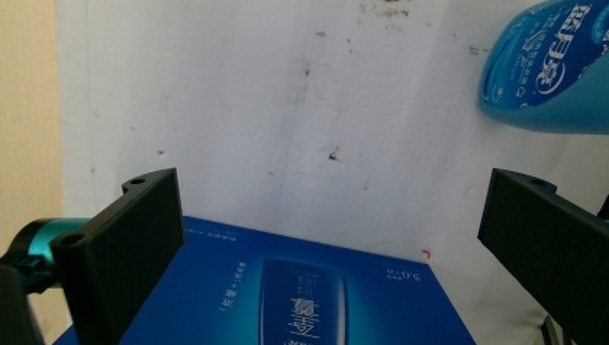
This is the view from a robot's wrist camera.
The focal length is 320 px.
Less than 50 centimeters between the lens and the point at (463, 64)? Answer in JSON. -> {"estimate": true}
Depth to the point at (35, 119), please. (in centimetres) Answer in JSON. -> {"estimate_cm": 29.1}
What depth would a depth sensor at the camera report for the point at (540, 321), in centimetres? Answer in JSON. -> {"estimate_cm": 32.8}
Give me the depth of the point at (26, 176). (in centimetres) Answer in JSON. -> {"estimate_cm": 30.7}
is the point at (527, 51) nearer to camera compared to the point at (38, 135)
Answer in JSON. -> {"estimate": true}
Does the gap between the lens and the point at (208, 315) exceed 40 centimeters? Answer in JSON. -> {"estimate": false}
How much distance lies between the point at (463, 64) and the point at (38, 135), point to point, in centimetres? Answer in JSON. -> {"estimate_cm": 38.9}
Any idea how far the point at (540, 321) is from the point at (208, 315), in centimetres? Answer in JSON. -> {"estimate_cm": 34.3}
